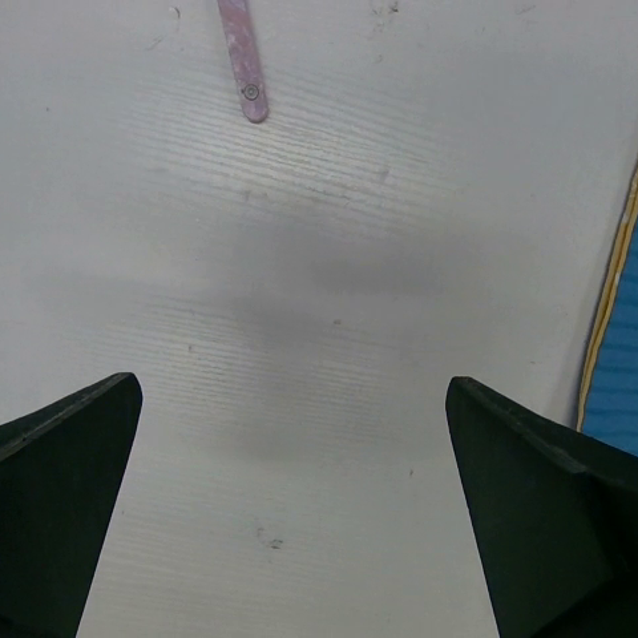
Seen from the wrist camera, the pink utensil handle near (247, 56) is offset from the fingertips by one inch left.
From the lens, the pink utensil handle near (247, 56) is about nine inches away.
